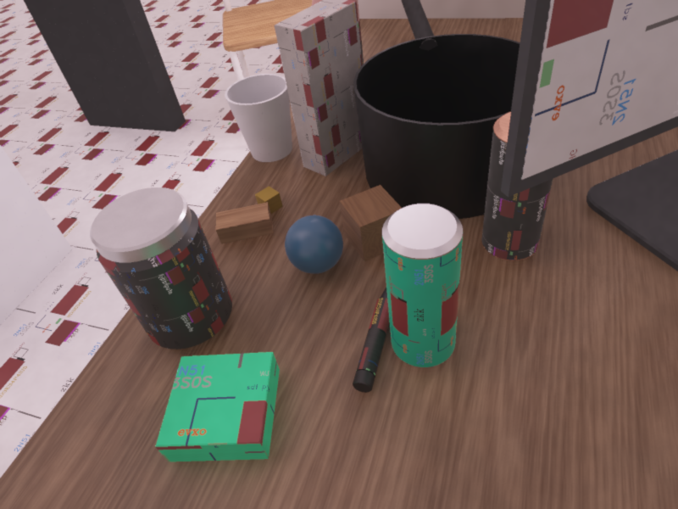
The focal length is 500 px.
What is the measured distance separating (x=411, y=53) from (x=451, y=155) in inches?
7.53

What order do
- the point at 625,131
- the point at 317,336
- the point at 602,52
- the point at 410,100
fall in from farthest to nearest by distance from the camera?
the point at 410,100
the point at 317,336
the point at 625,131
the point at 602,52

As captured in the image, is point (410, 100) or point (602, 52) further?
point (410, 100)

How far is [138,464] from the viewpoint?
378mm

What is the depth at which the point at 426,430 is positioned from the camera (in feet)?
1.211

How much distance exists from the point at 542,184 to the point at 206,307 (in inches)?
11.82

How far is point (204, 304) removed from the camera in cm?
42.4

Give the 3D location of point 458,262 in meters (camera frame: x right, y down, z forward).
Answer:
(0.079, 0.005, 0.333)

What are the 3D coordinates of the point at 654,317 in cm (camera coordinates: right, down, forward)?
(26.1, 5.2, 41.3)

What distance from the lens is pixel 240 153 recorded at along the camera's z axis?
86.43 inches

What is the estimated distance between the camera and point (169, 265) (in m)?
0.380

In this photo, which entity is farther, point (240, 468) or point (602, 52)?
point (240, 468)

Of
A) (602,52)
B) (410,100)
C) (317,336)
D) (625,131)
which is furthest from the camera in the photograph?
(410,100)

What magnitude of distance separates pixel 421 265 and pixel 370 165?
9.97 inches

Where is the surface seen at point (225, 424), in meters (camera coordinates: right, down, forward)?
(-0.082, 0.123, 0.362)

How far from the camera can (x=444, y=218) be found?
1.088 ft

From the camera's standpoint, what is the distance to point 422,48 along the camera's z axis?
0.592m

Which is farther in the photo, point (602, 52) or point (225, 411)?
point (225, 411)

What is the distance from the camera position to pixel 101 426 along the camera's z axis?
40.5 centimetres

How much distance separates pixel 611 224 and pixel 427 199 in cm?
18.2

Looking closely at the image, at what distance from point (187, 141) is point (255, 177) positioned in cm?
185.7

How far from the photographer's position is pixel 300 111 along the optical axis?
0.566 metres

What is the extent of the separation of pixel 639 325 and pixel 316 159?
1.233 ft
